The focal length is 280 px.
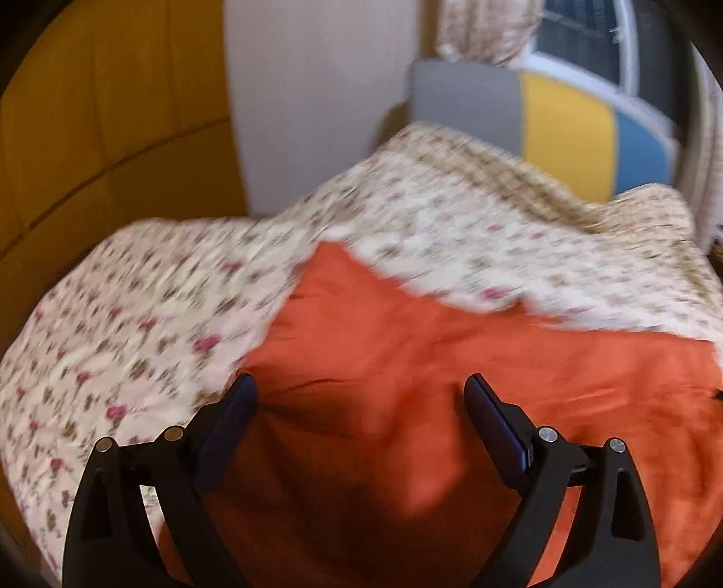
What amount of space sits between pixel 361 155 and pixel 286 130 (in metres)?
0.419

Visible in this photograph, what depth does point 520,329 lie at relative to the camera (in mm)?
146

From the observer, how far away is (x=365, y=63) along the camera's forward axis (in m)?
0.871

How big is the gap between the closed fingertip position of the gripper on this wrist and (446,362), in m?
0.043

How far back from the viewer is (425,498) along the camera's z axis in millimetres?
82

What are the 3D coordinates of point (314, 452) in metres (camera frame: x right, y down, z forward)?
(-0.019, 0.062, 0.102)

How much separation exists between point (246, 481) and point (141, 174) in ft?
3.952

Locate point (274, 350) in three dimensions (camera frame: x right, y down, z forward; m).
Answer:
(-0.042, 0.023, 0.128)

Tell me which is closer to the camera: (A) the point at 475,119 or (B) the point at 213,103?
(A) the point at 475,119

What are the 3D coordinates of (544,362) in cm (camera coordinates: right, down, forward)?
(10.0, 3.3, 12.6)

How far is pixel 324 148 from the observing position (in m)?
1.210

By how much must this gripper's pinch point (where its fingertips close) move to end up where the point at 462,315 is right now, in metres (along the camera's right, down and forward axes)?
(0.062, -0.027, 0.033)

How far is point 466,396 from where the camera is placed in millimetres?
111

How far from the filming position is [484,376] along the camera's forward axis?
0.410 ft

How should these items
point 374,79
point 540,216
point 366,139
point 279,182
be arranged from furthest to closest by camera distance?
point 279,182, point 366,139, point 374,79, point 540,216

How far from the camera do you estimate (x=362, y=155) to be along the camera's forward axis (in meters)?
1.189

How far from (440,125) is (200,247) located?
78.2 centimetres

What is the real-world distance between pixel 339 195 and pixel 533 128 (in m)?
0.682

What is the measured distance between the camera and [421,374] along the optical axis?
128mm

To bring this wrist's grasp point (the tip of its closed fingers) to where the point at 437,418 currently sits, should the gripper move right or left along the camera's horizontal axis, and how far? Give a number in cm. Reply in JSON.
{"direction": "right", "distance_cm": 3.2}

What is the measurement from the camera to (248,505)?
8.7 centimetres

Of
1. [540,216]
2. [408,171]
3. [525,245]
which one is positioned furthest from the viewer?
[540,216]

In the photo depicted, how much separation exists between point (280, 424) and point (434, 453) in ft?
0.218

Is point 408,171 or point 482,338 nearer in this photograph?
point 482,338

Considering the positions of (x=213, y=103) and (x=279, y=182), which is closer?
(x=213, y=103)

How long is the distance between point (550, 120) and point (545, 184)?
0.800ft

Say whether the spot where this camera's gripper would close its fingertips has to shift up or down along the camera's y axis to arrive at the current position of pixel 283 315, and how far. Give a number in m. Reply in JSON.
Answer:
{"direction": "up", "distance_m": 0.028}
